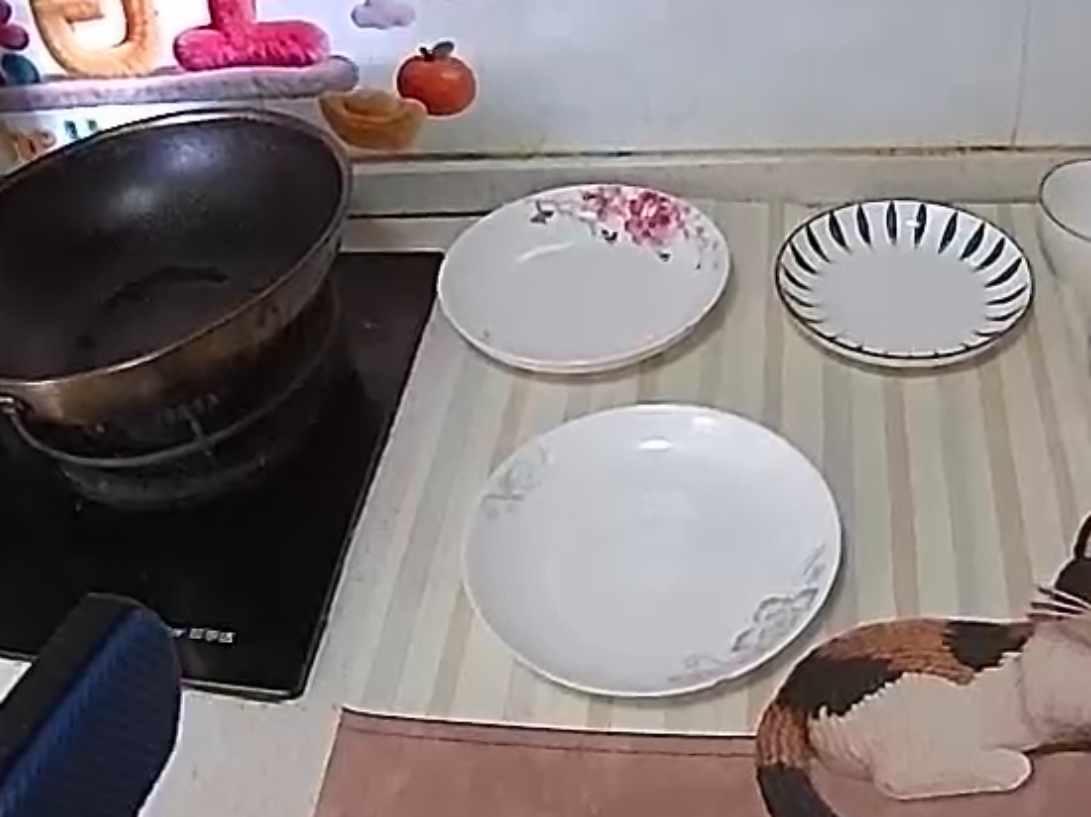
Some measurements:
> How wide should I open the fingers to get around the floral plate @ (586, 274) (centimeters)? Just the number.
20.7
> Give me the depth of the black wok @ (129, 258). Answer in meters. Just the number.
0.780
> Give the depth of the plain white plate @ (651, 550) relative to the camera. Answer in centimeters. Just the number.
66.2
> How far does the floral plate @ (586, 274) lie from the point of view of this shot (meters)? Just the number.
0.870
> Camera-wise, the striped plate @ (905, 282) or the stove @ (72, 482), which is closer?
stove
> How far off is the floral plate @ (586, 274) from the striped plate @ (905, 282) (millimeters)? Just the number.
227
